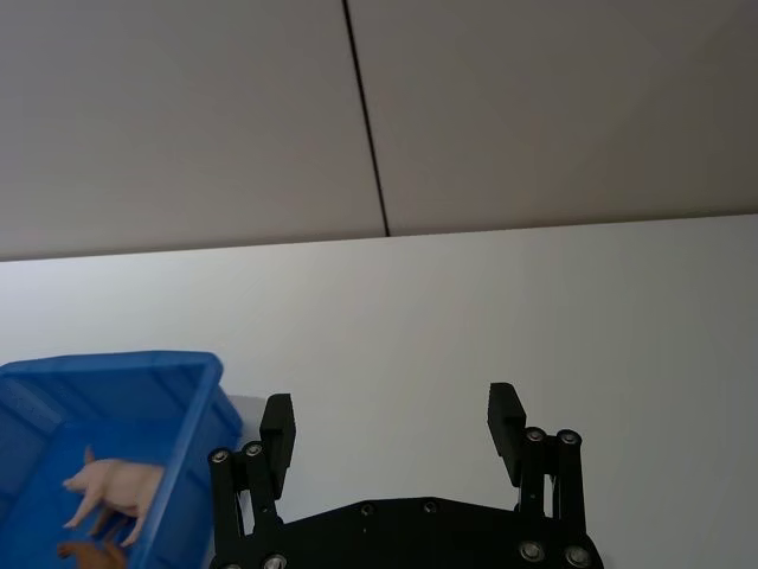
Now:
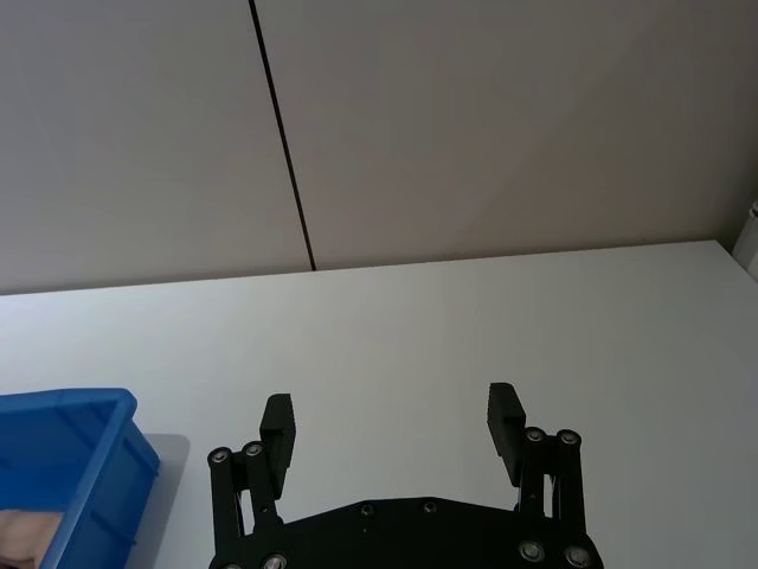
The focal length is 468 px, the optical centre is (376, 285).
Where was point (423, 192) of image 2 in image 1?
[508, 154]
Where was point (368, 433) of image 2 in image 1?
[448, 406]
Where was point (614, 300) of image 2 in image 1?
[721, 275]
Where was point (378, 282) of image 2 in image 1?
[455, 250]
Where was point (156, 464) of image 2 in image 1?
[240, 425]
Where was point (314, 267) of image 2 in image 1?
[388, 232]
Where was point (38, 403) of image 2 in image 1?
[134, 364]
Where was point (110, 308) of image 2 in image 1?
[191, 271]
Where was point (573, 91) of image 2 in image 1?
[694, 34]
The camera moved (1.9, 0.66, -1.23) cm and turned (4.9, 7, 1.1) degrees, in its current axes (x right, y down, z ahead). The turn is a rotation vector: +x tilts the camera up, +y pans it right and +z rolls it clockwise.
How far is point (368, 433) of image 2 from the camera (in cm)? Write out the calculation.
In image 1: (448, 406)
Lens distortion: small
With the camera's turn undone = (448, 406) rotated by (-4.9, -7, -1.1) degrees = (394, 447)
Shift in x = 394 − 368 = 26 px
Pixels from centre = 394 − 376 = 18 px
Depth = (focal length × move right − pixels from centre × move ahead) / shift = (468 × 1.9 − 18 × (-1.23)) / 26 = (889.2 − (-22.14)) / 26 = 911.34 / 26 = 35.1 cm
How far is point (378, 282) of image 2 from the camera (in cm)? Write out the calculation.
In image 1: (455, 250)
Lens distortion: small
With the camera's turn undone = (455, 250) rotated by (-4.9, -7, -1.1) degrees = (397, 289)
Shift in x = 397 − 378 = 19 px
Pixels from centre = 397 − 376 = 21 px
Depth = (focal length × move right − pixels from centre × move ahead) / shift = (468 × 1.9 − 21 × (-1.23)) / 19 = (889.2 − (-25.83)) / 19 = 915.03 / 19 = 48.2 cm
